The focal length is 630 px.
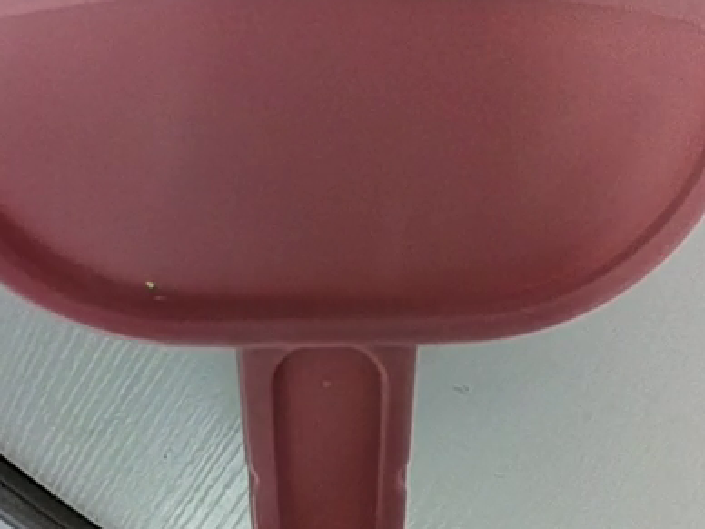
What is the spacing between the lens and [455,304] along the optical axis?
0.246ft

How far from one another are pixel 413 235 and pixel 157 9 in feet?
0.130

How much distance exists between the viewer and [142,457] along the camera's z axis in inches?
7.44

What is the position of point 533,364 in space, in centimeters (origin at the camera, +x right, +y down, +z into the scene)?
(5.8, 3.2, 19.3)

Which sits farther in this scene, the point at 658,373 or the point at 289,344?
the point at 658,373

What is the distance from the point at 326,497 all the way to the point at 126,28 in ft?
0.213

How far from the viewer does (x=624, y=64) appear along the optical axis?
0.069m

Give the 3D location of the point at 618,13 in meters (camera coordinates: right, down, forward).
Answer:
(0.032, -0.031, 0.067)

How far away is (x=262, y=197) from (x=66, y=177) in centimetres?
2.4

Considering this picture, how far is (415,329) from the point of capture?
0.244ft

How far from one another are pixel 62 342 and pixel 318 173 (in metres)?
0.151

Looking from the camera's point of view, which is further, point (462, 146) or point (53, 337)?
point (53, 337)

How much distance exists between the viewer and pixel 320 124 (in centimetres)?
6.9

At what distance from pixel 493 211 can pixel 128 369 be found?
0.493ft

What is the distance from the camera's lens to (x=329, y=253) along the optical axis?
0.239 feet

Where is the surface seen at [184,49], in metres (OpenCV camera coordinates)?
(-0.019, -0.024, 0.066)

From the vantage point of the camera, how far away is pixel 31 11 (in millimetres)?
63

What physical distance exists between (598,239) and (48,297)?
69 mm

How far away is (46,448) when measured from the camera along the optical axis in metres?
0.188

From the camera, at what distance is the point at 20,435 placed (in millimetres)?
187
